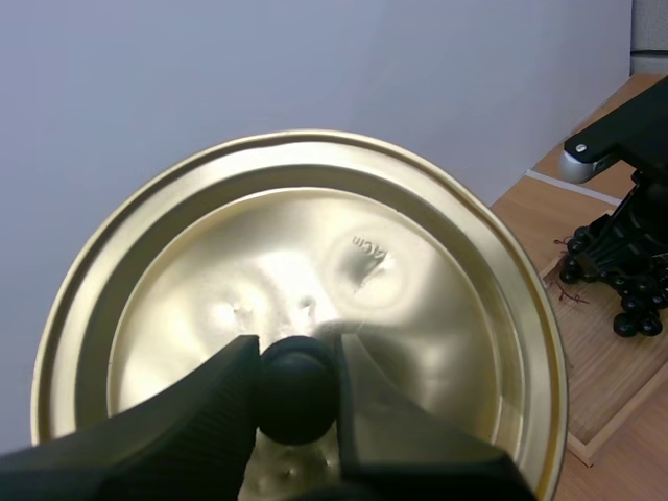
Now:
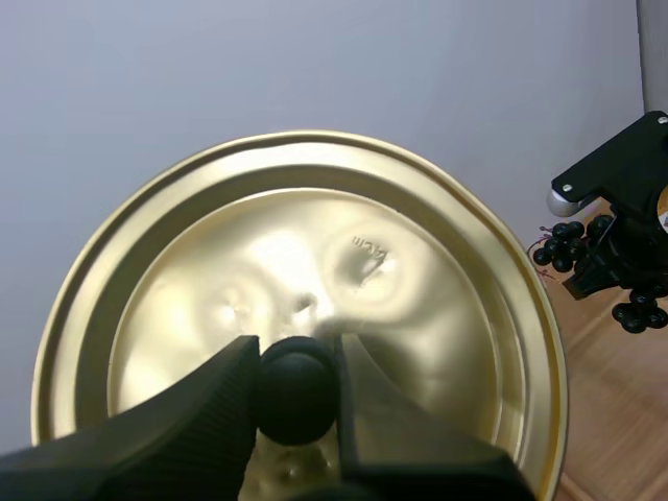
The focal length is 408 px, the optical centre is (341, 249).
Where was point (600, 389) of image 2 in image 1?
[573, 317]
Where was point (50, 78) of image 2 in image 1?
out of view
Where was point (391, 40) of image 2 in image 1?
out of view
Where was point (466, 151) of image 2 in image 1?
[437, 54]
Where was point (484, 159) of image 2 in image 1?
[458, 65]
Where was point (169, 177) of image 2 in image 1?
moved
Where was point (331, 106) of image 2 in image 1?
out of view
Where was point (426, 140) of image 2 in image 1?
[391, 35]
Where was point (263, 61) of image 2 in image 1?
out of view
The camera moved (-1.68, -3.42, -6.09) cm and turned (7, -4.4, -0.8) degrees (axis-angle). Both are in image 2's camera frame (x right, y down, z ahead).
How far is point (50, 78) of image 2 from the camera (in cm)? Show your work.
In image 1: out of view, so can't triangulate
Depth by eye ≈ 30.3 cm
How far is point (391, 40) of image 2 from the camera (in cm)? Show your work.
In image 1: out of view, so can't triangulate
Depth by eye ≈ 42.9 cm
